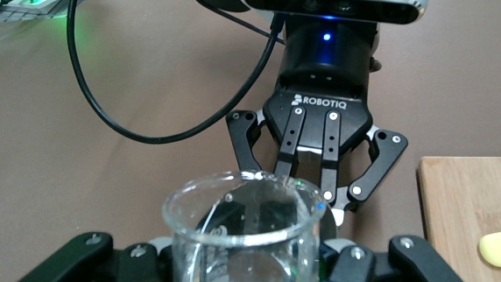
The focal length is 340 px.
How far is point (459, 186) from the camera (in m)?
0.281
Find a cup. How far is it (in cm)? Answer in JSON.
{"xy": [243, 226], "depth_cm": 13.5}
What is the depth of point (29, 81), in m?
0.529
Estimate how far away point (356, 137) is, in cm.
23.0
